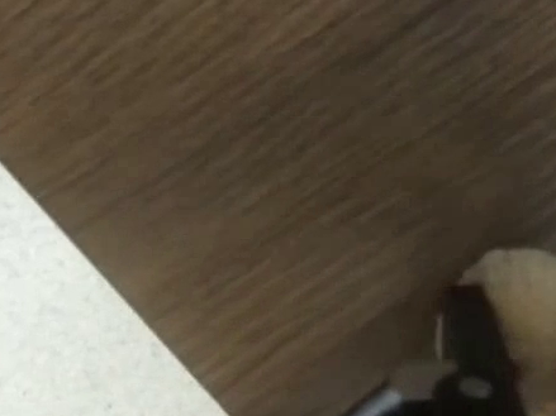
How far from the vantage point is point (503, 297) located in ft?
0.528

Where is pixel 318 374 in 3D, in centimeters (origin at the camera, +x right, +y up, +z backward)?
(0.9, -3.5, -19.5)

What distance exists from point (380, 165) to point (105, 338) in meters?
0.800

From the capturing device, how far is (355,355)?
193mm

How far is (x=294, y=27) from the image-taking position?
17.1 centimetres

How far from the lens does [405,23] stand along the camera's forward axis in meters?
0.169

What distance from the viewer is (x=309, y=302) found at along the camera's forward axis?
19.0 cm

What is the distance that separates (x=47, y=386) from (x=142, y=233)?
0.826 metres

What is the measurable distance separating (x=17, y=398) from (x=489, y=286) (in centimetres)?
88.0

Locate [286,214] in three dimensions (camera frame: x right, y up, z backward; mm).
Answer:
(2, -1, -184)

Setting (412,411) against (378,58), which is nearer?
(412,411)

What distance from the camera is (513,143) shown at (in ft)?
0.572

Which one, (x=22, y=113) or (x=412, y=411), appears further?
(x=22, y=113)

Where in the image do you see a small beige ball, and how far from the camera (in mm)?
(531, 278), 164 mm

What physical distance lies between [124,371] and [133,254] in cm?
79.3

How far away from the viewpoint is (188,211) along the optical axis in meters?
0.185

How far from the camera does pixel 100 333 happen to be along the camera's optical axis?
0.942m
